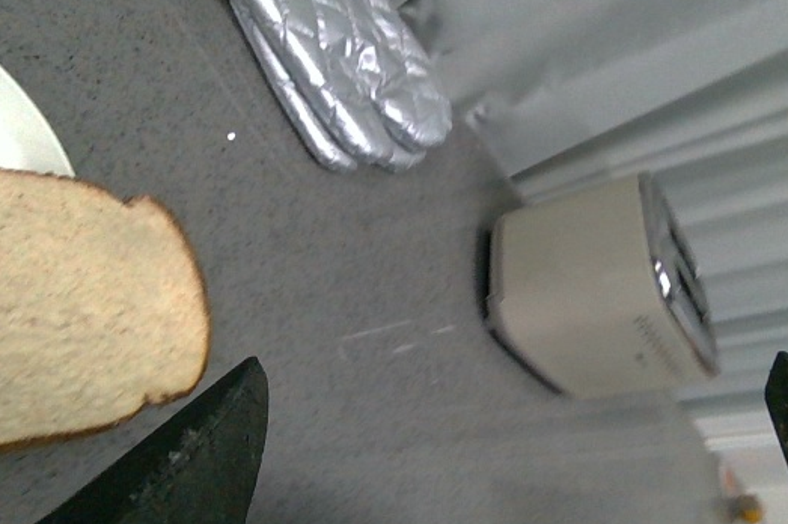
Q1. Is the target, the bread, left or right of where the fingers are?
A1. Left, as far as I can tell.

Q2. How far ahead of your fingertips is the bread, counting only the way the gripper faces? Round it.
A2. 11 cm from the fingertips.

